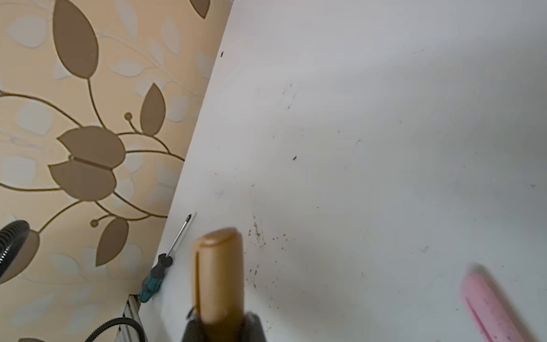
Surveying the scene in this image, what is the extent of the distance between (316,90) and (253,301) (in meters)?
0.244

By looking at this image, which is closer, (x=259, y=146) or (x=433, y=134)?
(x=433, y=134)

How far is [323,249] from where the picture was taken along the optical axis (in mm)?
312

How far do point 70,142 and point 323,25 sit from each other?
20.89 inches

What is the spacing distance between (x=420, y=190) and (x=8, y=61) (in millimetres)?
691

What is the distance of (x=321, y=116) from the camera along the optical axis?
14.32 inches

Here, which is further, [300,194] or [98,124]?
[98,124]

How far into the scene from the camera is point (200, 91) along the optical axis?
0.743 m

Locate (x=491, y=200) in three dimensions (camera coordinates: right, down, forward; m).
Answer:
(0.134, 0.017, 0.224)

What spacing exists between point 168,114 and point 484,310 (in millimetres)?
651

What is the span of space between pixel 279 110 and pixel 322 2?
0.467ft

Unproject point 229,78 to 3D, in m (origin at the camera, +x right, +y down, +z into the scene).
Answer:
(-0.088, -0.169, 0.591)

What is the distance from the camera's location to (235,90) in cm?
55.7

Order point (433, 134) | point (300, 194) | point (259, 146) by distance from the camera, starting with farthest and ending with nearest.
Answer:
point (259, 146) > point (300, 194) > point (433, 134)

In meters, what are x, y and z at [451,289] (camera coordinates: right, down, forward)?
(0.111, 0.071, 0.227)

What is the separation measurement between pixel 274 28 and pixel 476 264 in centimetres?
41.1

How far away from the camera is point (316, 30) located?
41.6 centimetres

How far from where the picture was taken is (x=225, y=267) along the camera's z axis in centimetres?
8.3

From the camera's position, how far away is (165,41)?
2.217 feet

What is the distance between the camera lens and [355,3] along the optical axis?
0.370 metres

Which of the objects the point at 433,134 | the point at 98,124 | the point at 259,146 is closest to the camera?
the point at 433,134

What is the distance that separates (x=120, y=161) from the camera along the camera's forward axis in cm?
65.3

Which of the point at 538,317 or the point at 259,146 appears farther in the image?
the point at 259,146
